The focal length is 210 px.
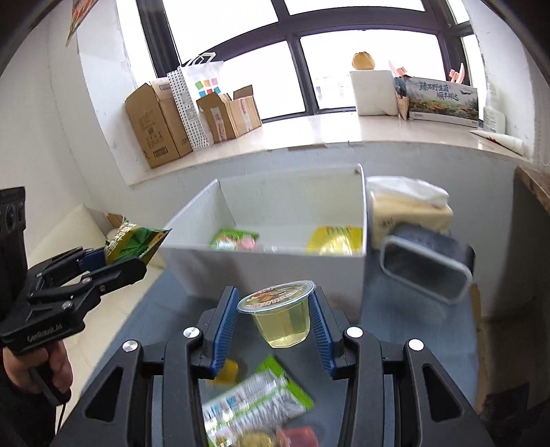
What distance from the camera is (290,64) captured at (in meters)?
0.724

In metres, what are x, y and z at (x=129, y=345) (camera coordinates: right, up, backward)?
(-0.056, -0.043, -0.062)

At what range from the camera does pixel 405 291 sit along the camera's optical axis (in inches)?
9.41

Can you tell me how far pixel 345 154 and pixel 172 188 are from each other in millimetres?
571

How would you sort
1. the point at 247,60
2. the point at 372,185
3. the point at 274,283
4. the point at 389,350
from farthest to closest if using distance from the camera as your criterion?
1. the point at 247,60
2. the point at 372,185
3. the point at 274,283
4. the point at 389,350

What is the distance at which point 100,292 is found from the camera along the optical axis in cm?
10.8

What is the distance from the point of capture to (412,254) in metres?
0.218

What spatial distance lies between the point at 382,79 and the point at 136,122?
101.3 cm

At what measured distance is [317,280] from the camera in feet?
0.664

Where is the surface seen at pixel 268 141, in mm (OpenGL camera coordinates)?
(-9, 266, -546)

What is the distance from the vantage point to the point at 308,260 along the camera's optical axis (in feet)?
0.616

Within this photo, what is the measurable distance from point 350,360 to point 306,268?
0.131 meters

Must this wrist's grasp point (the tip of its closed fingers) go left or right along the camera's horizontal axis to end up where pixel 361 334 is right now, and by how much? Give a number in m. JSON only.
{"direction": "right", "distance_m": 0.036}

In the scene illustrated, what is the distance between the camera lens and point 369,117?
590 mm

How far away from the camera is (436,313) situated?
19.7 cm

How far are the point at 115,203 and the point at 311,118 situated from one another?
41.63 inches

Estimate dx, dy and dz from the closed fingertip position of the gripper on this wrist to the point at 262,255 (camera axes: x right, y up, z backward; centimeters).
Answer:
(-1.0, 1.9, -7.6)

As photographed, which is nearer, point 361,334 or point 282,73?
point 361,334

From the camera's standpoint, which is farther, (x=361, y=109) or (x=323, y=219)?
(x=361, y=109)

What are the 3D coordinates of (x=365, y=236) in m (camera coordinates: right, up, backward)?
(0.085, 0.001, -0.179)

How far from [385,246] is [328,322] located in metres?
0.209

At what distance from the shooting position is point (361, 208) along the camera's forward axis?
0.343 meters

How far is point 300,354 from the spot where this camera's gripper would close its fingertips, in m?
0.141

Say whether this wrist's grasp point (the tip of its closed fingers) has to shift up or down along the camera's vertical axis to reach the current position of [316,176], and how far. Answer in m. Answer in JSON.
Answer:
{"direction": "up", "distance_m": 0.140}

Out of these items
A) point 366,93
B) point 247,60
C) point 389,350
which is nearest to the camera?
point 389,350

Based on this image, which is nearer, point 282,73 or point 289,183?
point 289,183

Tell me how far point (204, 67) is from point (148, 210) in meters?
0.700
